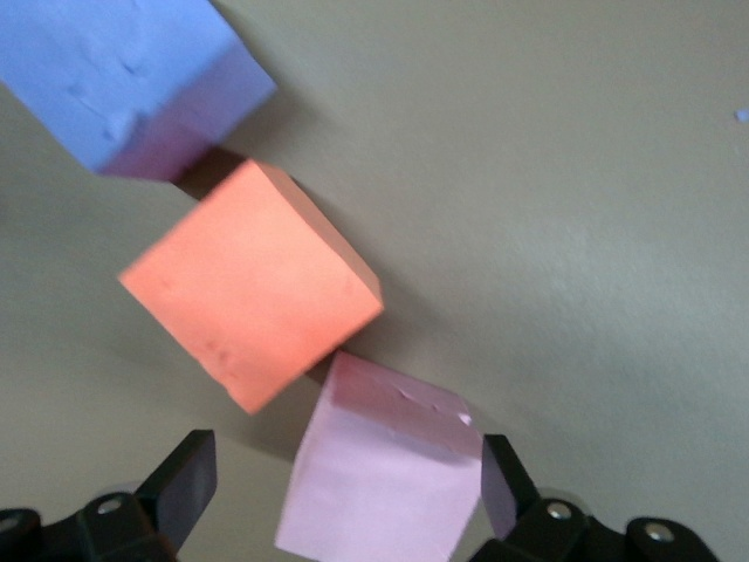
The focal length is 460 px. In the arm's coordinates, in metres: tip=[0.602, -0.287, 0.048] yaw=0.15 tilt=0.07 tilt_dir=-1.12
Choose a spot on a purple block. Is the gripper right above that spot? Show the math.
Purple block: pixel (123, 76)
Where the gripper would land: (349, 457)
Gap right in the picture ~ -0.064 m
Gap up in the picture ~ 0.130 m
Picture right, in the arm's axes = (cos(yaw), sin(yaw)) = (cos(0.15), sin(0.15)) = (0.989, 0.149)
Picture up, in the arm's axes = (-sin(yaw), cos(yaw)) = (-0.149, 0.989)
Move = gap right * picture right + gap up * picture up = -0.064 * (0.989, 0.149) + 0.130 * (-0.149, 0.989) = (-0.083, 0.119) m
New position = tip + move = (0.602, -0.287) + (-0.083, 0.119) = (0.519, -0.168) m
Length of the move = sqrt((-0.083)**2 + 0.119**2) = 0.145 m
Lined up (within 0.02 m)? 0.145 >= 0.02, so no
